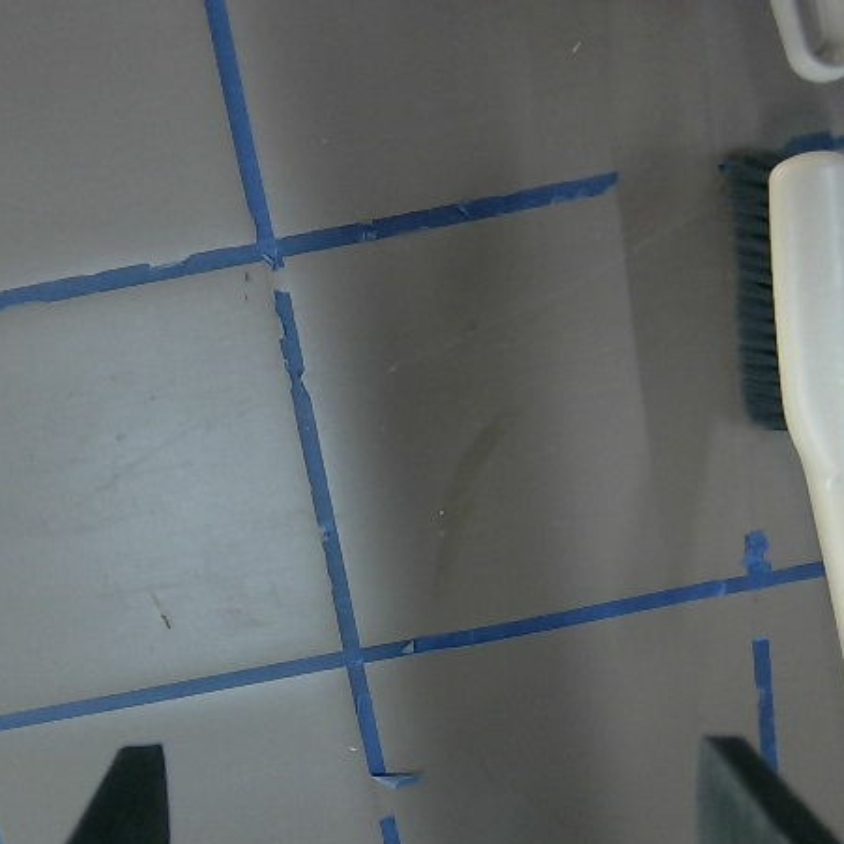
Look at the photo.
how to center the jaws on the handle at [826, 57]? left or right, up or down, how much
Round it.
22 centimeters right; 23 centimeters up

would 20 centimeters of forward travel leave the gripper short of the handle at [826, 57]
Yep

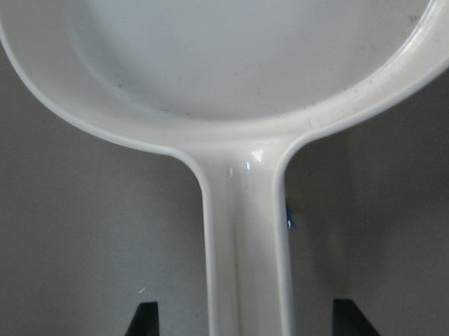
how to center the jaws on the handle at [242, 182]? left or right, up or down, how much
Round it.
0 centimeters left; 6 centimeters up

